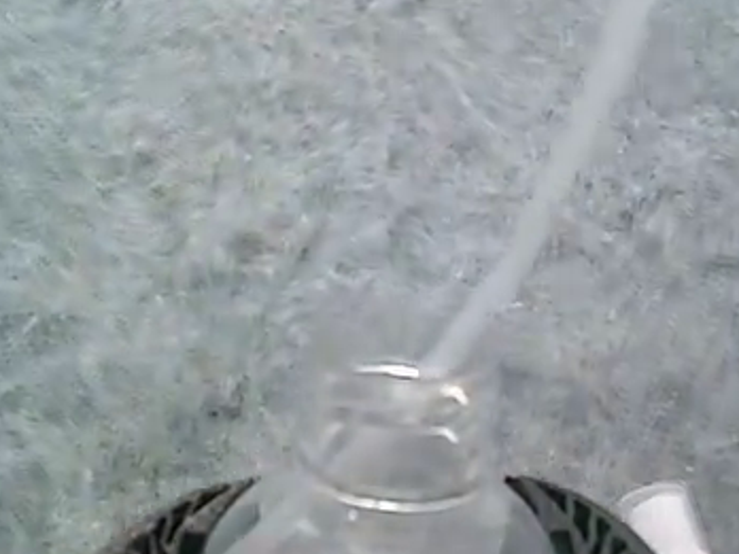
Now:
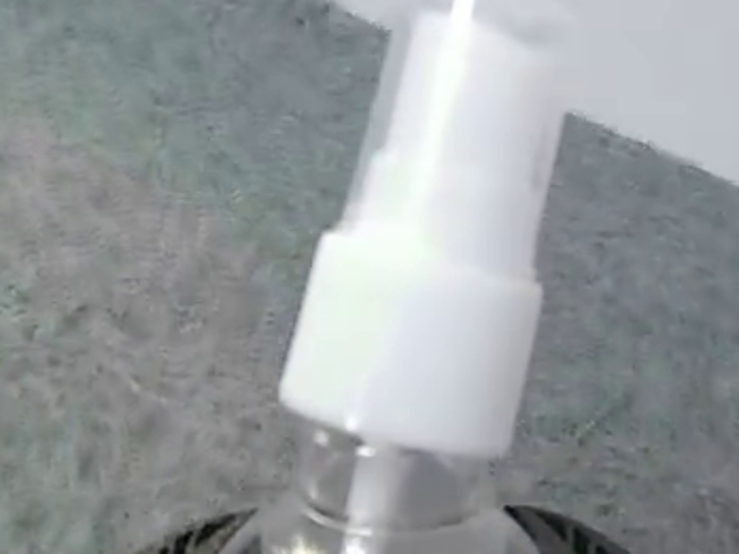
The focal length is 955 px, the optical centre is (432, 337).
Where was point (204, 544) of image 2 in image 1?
on the gripper
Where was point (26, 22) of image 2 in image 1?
out of view
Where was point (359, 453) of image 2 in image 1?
moved
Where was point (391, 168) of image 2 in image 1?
moved
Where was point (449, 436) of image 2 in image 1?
moved
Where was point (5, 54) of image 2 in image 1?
out of view
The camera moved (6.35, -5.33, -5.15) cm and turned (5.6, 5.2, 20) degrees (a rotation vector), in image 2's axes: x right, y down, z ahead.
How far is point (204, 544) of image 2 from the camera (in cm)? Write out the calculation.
Match in image 1: it moves with the camera, so can't triangulate
Depth by eye ≈ 11.2 cm
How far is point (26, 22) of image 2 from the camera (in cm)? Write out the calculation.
Match in image 1: out of view, so can't triangulate
Depth by eye ≈ 56.7 cm
